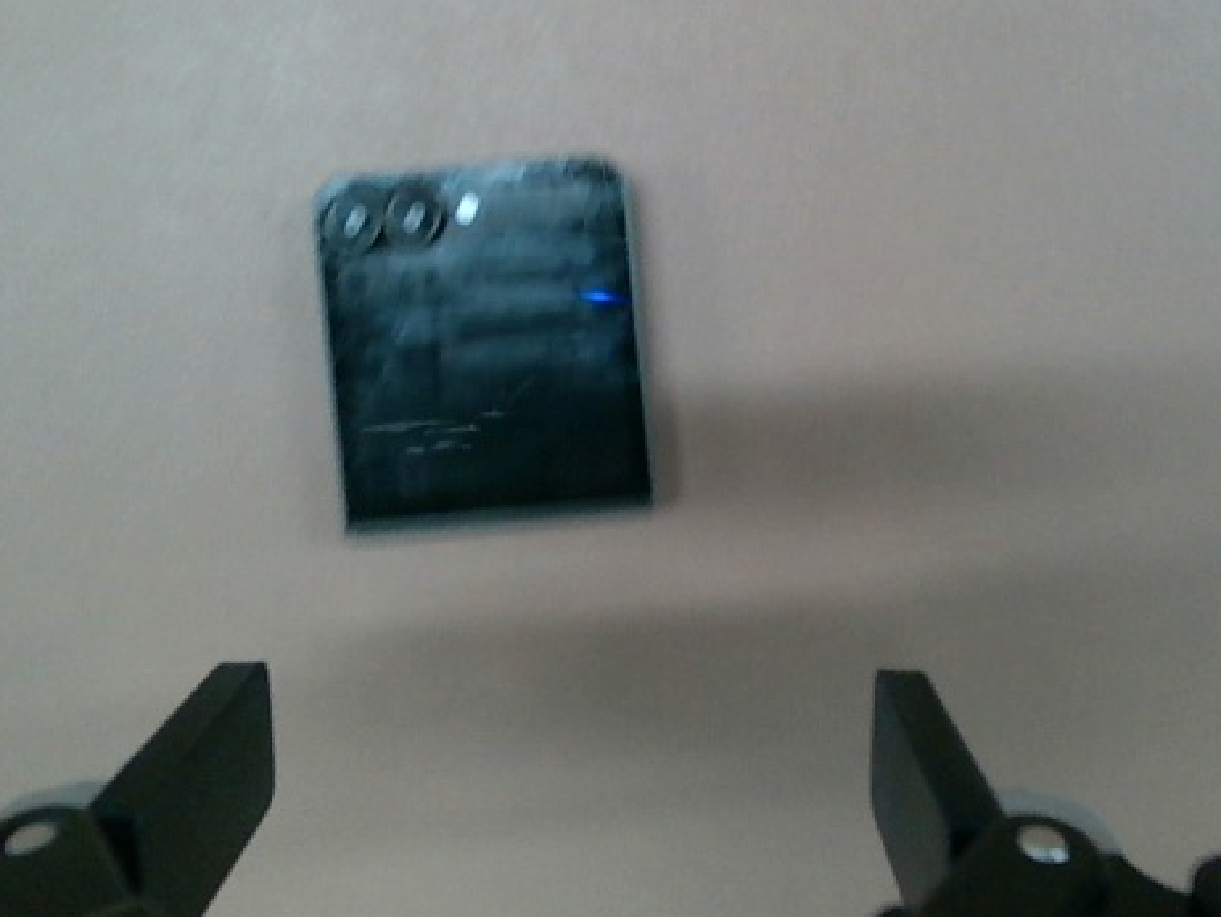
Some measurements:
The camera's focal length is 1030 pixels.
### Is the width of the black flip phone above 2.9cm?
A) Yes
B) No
A

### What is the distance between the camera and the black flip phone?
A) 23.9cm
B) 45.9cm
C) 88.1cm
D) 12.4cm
A

